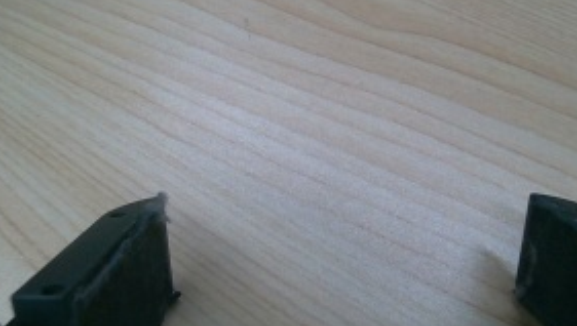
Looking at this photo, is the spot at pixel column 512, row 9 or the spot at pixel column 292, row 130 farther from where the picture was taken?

spot at pixel column 512, row 9

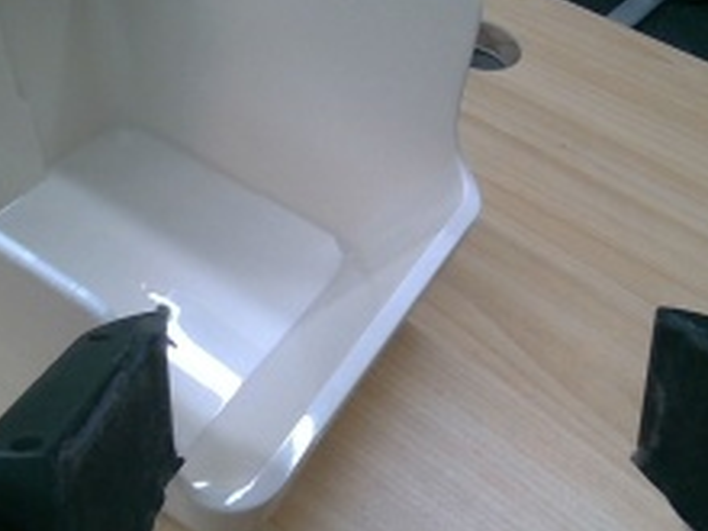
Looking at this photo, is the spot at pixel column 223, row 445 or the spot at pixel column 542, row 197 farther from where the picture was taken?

spot at pixel column 542, row 197

